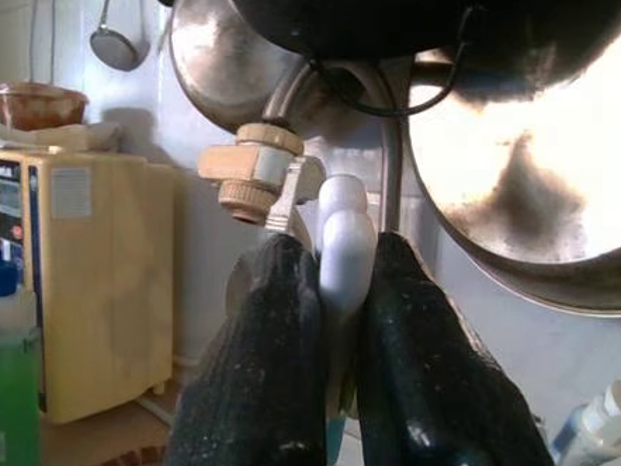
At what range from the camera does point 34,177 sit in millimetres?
527

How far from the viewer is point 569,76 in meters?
0.320

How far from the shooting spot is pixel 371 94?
1.425 ft

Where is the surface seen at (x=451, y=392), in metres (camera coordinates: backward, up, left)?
(-0.062, -0.017, -0.015)

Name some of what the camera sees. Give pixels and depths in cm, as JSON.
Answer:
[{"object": "white utensil handle", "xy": [343, 265], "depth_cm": 7.8}]

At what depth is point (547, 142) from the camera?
0.336 m

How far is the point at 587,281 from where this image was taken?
1.110 ft

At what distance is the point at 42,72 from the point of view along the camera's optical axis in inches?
34.16

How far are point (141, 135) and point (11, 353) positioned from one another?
343 millimetres

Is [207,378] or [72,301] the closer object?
[207,378]

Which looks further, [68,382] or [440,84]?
[68,382]

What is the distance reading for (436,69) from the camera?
40.6 centimetres

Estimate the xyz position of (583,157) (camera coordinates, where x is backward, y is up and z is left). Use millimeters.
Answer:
(-319, 42, -152)

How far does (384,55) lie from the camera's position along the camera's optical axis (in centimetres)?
34.0

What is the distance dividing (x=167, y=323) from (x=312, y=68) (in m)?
0.406

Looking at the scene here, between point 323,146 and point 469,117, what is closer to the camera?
point 469,117

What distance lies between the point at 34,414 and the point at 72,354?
2.77 inches

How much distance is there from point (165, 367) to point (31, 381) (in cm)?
19.0
